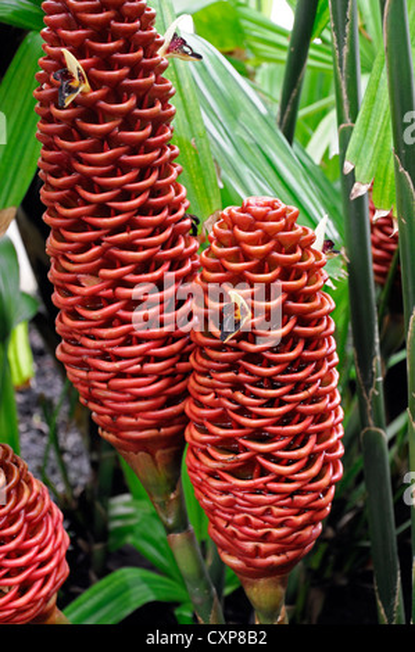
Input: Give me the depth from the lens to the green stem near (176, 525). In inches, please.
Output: roughly 22.0 inches
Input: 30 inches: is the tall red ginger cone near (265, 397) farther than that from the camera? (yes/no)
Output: no
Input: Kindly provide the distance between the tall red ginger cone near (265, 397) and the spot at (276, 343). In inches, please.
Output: roughly 0.9 inches
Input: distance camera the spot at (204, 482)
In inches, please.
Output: roughly 19.2 inches
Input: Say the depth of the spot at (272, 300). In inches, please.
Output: roughly 17.5 inches
